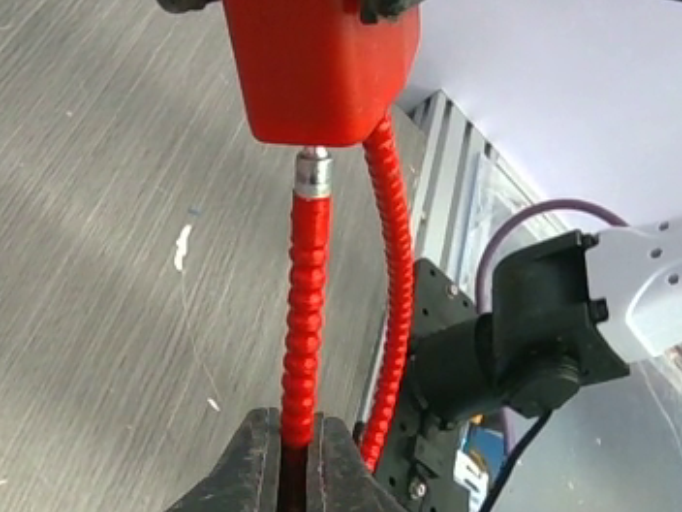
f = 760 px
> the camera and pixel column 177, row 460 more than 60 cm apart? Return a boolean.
false
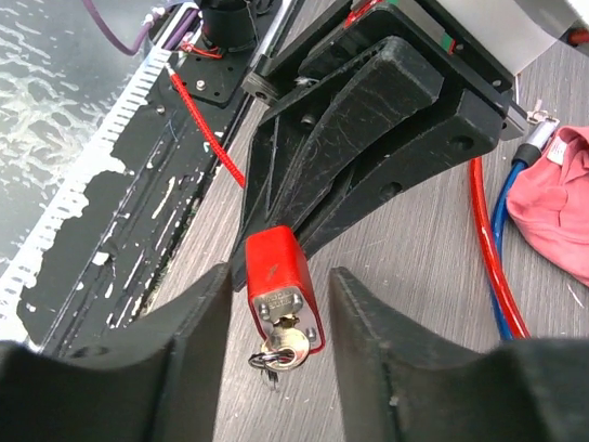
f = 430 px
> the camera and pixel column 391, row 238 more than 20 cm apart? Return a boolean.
true
